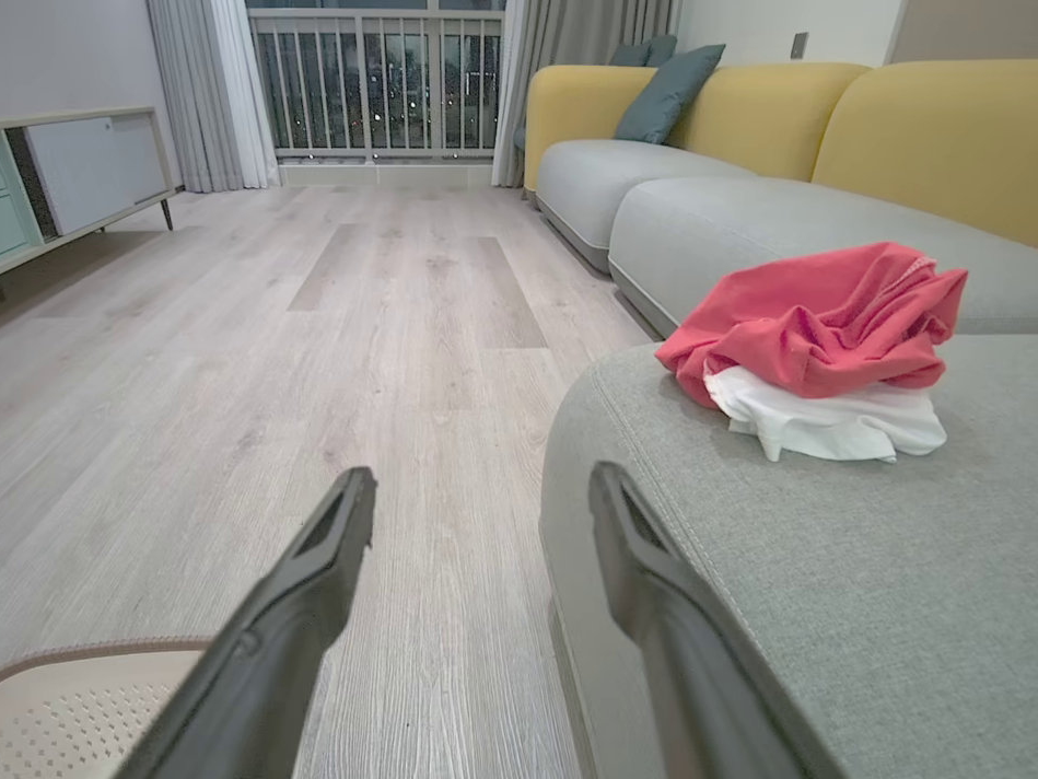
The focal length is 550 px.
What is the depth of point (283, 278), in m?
1.958
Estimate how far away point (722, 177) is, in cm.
154.5
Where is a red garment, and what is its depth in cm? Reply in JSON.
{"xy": [830, 321], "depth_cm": 36.5}
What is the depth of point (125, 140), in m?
2.110
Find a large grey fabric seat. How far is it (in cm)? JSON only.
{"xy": [946, 583], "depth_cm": 26.8}
